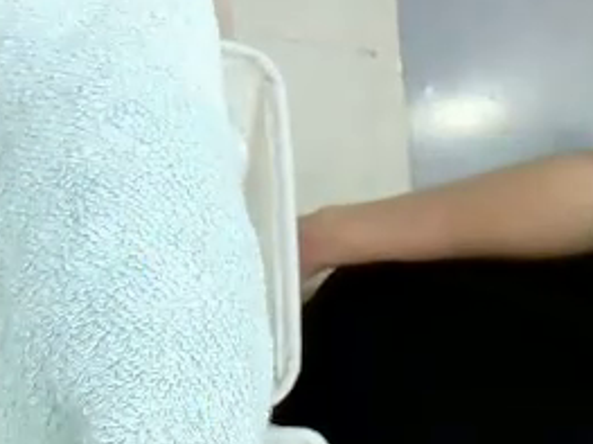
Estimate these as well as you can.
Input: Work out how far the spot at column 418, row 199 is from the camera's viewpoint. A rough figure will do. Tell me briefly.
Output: The depth is 63cm.
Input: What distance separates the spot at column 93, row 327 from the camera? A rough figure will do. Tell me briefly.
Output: Roughly 14cm from the viewpoint.
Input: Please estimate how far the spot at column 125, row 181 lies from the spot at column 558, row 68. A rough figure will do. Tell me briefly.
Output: Close to 247cm.
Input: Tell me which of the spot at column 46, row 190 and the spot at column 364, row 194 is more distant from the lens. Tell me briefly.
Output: I'd go with the spot at column 364, row 194.
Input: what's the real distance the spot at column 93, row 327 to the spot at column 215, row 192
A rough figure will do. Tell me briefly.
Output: Just about 4cm.
